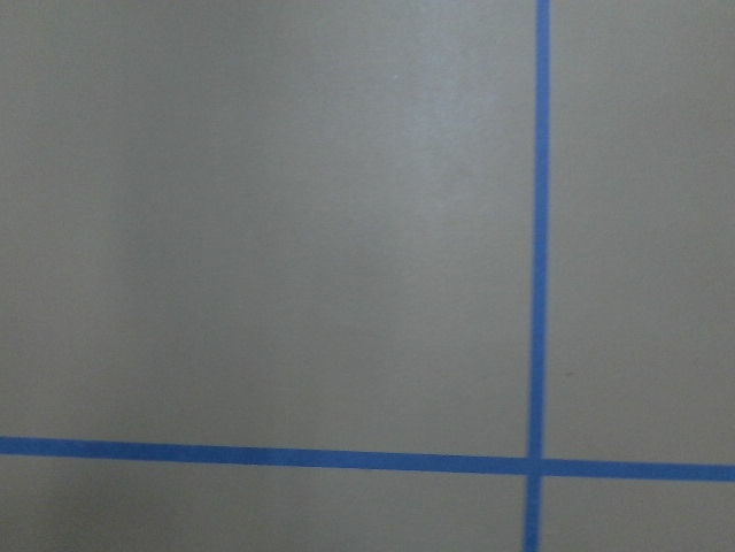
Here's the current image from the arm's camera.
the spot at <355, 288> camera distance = 34.2 cm
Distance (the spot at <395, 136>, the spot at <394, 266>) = 9.0 cm
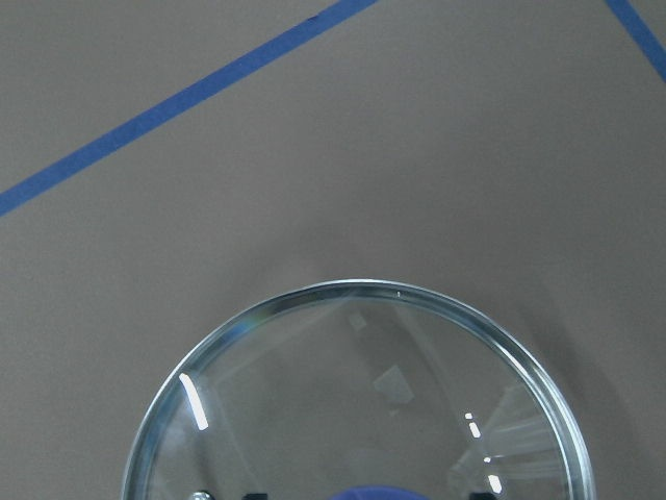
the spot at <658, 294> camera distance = 22.9 cm
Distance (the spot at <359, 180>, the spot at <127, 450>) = 16.5 cm
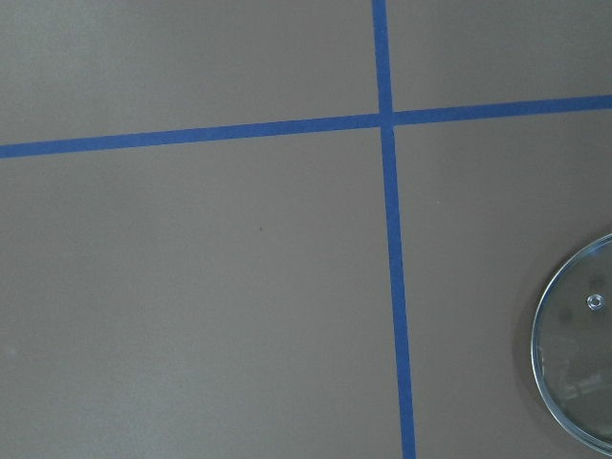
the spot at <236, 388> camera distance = 34.6 cm
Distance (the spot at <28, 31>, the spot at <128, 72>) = 8.6 cm
